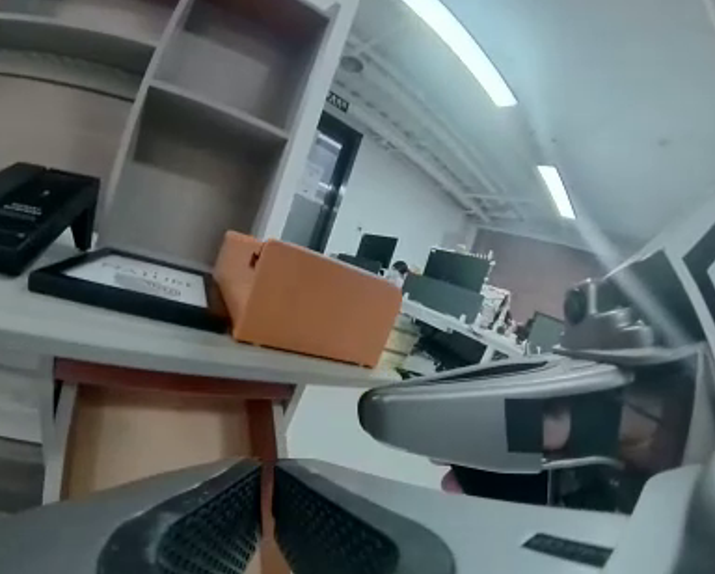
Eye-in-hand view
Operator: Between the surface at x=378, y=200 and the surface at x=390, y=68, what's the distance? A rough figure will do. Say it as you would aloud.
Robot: One hundred eighty centimetres.
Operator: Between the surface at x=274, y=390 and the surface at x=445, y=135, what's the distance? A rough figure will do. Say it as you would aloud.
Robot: Three hundred fifty-three centimetres.
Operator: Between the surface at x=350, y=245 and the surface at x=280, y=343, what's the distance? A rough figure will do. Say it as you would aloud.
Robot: Three hundred sixty-six centimetres.
